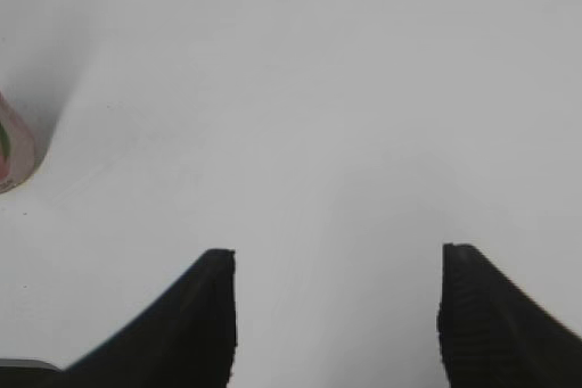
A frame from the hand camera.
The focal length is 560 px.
does the gripper need to shift right to line up with the bottle
Answer yes or no. no
How deep is the bottle relative to the fingertips, in the gripper's pointing direction? approx. 26.6 cm
